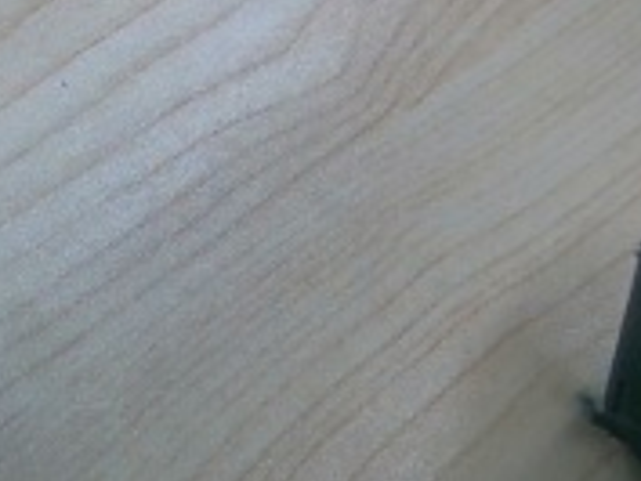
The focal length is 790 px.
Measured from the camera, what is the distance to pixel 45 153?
0.339 ft

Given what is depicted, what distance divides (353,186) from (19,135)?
4.6cm

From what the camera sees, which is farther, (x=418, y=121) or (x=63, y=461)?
(x=418, y=121)

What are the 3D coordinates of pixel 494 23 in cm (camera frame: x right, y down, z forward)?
(2.5, -3.2, 12.6)

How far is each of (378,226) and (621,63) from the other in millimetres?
47

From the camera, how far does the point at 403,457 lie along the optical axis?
0.095m

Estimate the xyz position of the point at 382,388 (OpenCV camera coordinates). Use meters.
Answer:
(0.007, 0.018, 0.098)

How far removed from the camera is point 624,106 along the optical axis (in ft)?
0.404

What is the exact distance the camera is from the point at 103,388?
0.091 metres

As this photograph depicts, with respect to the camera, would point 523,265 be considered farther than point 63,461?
Yes

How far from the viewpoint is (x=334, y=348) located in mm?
99

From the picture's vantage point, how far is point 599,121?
12.1 cm

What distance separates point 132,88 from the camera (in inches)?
4.34

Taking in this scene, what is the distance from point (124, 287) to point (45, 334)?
12 millimetres

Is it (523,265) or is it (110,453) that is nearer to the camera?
(110,453)

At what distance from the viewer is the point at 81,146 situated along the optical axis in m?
0.105

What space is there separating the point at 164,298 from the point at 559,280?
0.051 m

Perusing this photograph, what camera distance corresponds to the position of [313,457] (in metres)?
0.093

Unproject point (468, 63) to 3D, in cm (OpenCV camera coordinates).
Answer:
(2.1, -2.6, 12.2)

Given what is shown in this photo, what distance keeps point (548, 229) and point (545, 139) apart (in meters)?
0.014
